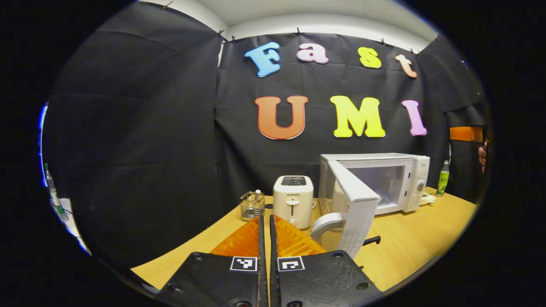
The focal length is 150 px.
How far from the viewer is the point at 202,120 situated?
77.4cm

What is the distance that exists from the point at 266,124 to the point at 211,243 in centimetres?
70.7

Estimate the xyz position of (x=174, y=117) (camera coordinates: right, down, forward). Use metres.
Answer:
(-0.487, -0.203, 0.622)

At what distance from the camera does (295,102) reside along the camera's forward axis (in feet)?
2.69

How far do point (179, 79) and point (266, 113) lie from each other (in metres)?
0.55

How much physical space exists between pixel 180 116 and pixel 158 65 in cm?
36.0

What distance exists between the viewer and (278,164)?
0.82 metres

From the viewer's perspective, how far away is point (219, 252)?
0.08m

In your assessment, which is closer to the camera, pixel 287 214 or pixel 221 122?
pixel 287 214

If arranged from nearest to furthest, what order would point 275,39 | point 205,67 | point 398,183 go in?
1. point 398,183
2. point 205,67
3. point 275,39

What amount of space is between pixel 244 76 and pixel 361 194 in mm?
1005

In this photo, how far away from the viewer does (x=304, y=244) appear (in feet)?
0.28

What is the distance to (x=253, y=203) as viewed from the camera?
0.48 meters

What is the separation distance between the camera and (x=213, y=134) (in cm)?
84.6

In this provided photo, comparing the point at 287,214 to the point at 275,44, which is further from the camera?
the point at 275,44

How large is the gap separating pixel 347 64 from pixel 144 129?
124.7cm

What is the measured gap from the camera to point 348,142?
765mm

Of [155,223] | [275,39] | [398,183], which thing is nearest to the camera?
[398,183]

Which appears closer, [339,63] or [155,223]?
[155,223]

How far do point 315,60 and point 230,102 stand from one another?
65.0 centimetres

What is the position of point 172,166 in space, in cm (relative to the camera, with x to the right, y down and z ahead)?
(-48.5, 7.2, 61.6)

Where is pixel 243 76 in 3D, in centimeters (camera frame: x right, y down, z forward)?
(-19.0, -57.3, 86.7)

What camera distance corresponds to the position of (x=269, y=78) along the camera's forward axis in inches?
33.46
